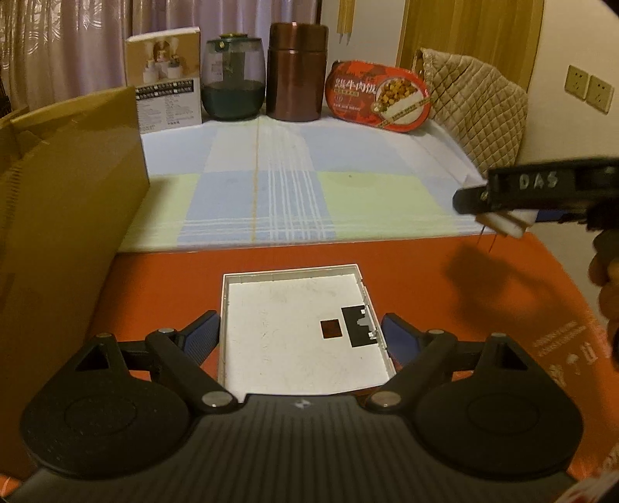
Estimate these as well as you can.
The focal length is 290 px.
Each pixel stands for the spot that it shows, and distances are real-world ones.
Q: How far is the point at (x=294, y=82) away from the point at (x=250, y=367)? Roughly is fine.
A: around 48 cm
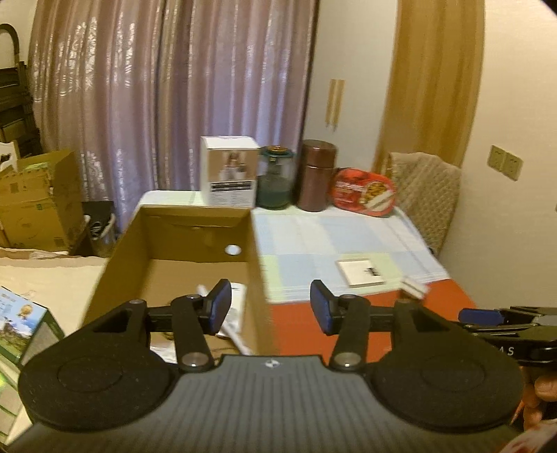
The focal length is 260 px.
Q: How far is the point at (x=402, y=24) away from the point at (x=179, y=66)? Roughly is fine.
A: around 114 cm
